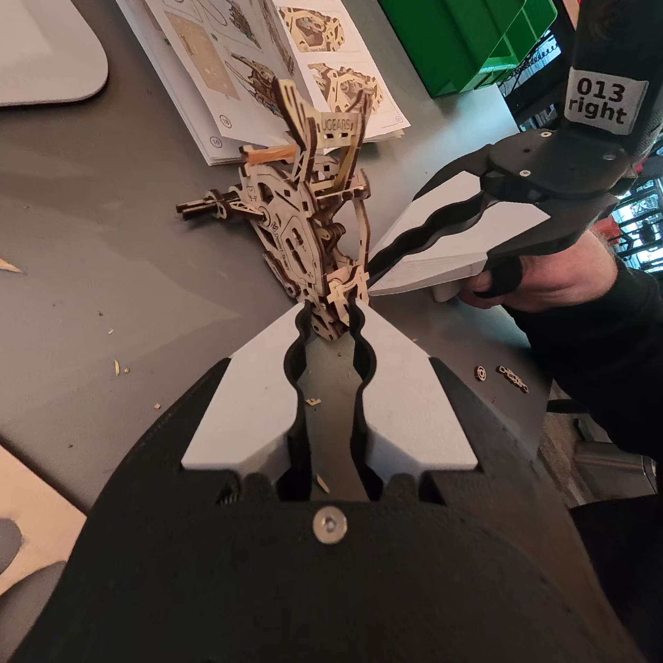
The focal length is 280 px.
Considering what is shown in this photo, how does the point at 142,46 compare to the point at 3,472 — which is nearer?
the point at 3,472

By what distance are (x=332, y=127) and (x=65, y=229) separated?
0.373 feet

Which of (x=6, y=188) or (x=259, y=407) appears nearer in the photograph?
(x=259, y=407)

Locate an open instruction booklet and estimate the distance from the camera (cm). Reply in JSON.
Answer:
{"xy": [251, 71], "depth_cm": 16.9}

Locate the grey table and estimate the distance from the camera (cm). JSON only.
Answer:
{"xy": [107, 287], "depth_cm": 11.3}

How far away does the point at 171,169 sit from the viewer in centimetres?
13.9

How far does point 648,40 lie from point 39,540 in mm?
293

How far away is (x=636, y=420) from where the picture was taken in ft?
0.813

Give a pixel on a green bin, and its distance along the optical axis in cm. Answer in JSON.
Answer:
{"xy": [466, 43], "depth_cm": 28.1}

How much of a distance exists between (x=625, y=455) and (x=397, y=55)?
2.599 meters

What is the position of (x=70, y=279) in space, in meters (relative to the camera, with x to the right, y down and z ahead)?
(-0.100, -0.020, 0.107)

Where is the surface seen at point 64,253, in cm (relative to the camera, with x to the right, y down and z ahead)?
(-10.3, -3.0, 10.8)

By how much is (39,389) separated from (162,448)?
6.8 cm

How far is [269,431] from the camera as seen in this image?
70 mm

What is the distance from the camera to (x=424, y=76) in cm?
32.1

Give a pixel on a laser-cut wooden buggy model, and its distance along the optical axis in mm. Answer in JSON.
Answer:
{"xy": [287, 229], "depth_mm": 133}

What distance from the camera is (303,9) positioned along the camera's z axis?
20.6 cm

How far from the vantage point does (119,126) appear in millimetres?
129

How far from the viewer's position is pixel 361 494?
156mm

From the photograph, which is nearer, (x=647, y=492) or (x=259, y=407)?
(x=259, y=407)

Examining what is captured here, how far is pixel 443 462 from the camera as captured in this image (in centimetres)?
6.3
